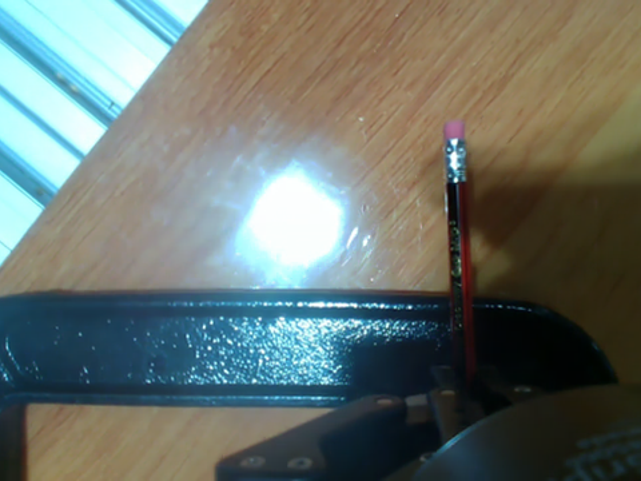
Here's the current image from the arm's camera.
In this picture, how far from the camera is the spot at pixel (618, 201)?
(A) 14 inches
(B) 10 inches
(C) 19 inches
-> (B)
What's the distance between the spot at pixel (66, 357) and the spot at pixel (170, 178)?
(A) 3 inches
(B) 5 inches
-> (A)
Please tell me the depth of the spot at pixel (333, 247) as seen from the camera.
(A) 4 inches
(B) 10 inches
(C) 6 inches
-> (B)
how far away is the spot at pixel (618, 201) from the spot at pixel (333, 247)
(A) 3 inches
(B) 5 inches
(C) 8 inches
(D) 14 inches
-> (B)
